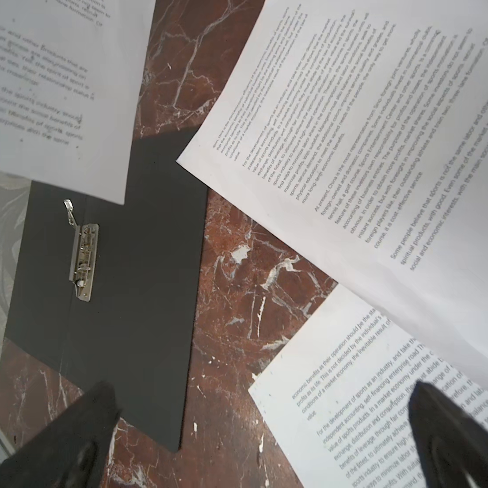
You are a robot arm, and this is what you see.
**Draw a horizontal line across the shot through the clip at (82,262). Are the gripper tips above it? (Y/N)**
N.

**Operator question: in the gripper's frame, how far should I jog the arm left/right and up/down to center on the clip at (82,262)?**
You'd move 24.8 cm to the left and 14.9 cm down.

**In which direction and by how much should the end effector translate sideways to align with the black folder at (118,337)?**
Probably 16.7 cm to the left.

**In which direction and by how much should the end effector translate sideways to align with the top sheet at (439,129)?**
Probably 12.1 cm to the right.

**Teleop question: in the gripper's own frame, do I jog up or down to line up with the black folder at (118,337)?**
You'd move down.

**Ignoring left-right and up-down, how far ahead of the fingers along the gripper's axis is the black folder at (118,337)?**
Something like 20.5 cm.

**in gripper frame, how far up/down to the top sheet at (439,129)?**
Move the gripper 5.1 cm up.

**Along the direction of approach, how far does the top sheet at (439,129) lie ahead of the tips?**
About 13.9 cm along the axis.

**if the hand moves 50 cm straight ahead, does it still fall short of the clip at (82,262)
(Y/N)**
N

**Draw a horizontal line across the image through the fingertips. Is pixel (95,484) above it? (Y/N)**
N.

